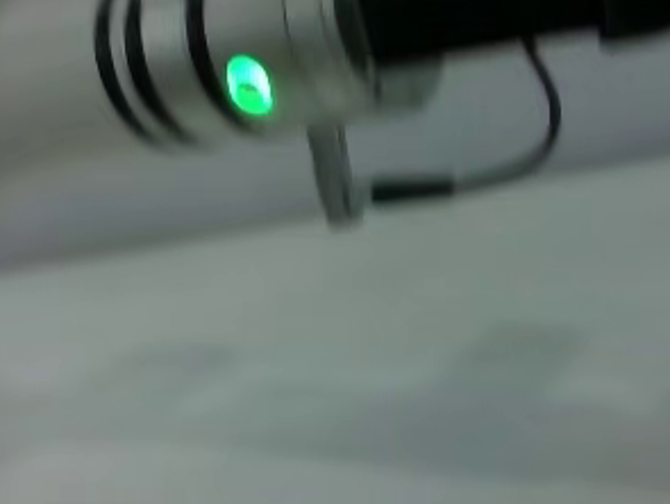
**Question:** How far back from the lens is the point at (137, 357)?
Options: 28.6 centimetres | 131.5 centimetres | 61.3 centimetres | 13.3 centimetres
**Answer:** 61.3 centimetres

**Question:** Which of the two, the point at (489, 214) or the point at (39, 103), is further from the camera?
Options: the point at (39, 103) | the point at (489, 214)
**Answer:** the point at (489, 214)

**Question:** From where this photo was taken, how far away is the point at (596, 314)?
Options: 31.4 centimetres | 59.8 centimetres
**Answer:** 59.8 centimetres

**Question:** Next, the distance between the point at (489, 214) and the point at (35, 325).
Options: 24.9 centimetres | 15.9 centimetres
**Answer:** 24.9 centimetres

**Question:** Can you tell if the point at (141, 66) is more than 24 centimetres away from the camera?
Options: No | Yes
**Answer:** Yes

**Question:** Depth to the point at (101, 26), please.
Options: 37.2 centimetres | 8.0 centimetres | 22.3 centimetres | 13.4 centimetres
**Answer:** 37.2 centimetres

